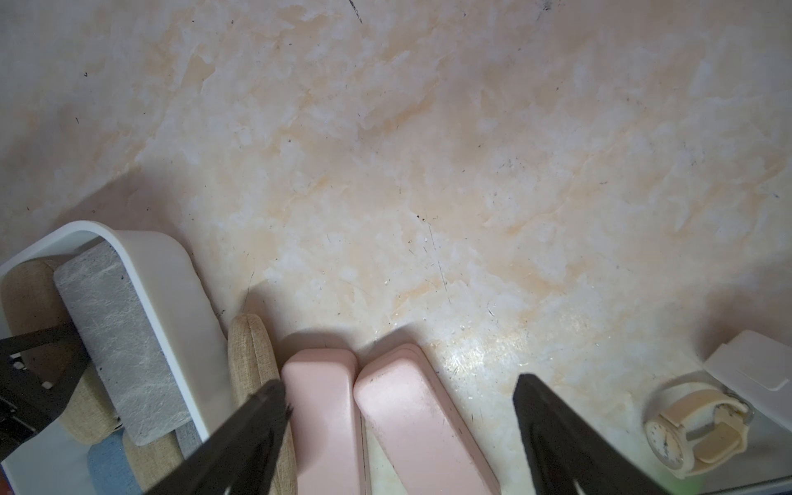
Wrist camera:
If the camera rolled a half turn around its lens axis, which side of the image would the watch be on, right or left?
left
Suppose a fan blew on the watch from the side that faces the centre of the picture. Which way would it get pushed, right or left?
right
